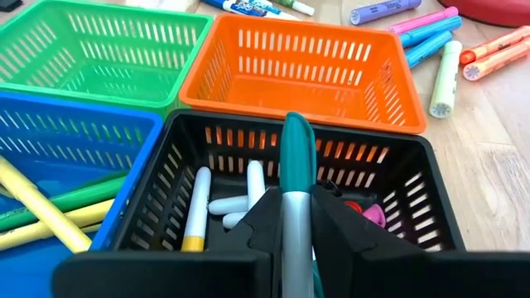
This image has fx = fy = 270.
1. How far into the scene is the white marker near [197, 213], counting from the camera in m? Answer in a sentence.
The camera's distance to the white marker near [197, 213] comes out to 0.163 m.
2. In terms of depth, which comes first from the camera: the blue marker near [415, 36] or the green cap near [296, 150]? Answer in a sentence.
When the blue marker near [415, 36] and the green cap near [296, 150] are compared by distance to the camera, the closer is the green cap.
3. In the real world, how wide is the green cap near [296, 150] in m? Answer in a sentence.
For the green cap near [296, 150], the width is 0.015 m.
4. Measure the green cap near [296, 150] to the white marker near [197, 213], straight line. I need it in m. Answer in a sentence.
The green cap near [296, 150] and the white marker near [197, 213] are 0.084 m apart.
